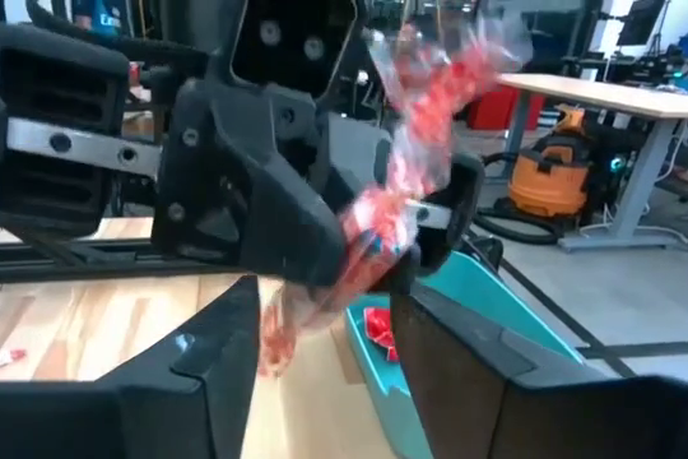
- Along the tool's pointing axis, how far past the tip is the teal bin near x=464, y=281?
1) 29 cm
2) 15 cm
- 1
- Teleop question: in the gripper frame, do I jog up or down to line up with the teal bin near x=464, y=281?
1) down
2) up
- 1
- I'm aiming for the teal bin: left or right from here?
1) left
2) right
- 2
